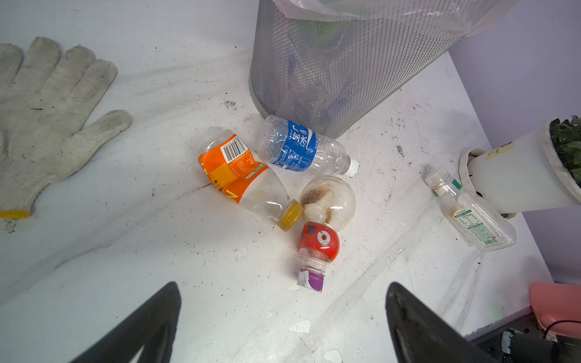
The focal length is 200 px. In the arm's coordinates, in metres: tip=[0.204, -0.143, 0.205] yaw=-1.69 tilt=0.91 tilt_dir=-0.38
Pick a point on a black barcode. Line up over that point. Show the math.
Black barcode: pixel (234, 148)
Spot straight below the gripper: (234, 280)
Error right in the picture: about -0.018 m
Error up in the picture: about 0.152 m
Picture right, in the arm's axes = (cos(yaw), sin(yaw)) = (cos(-1.69), sin(-1.69)) = (-0.119, -0.993)
Picture up, in the arm's axes = (-sin(yaw), cos(yaw)) = (0.993, -0.119)
Move = error right * picture right + error up * picture up = -0.018 * (-0.119, -0.993) + 0.152 * (0.993, -0.119) = (0.153, 0.000) m
Target = tip + move = (0.204, -0.143) + (0.153, 0.000) = (0.357, -0.143) m
Length of the move = sqrt(0.153^2 + 0.000^2) = 0.153 m
Lined up before moving (within 0.02 m)? 0.153 >= 0.02, so no
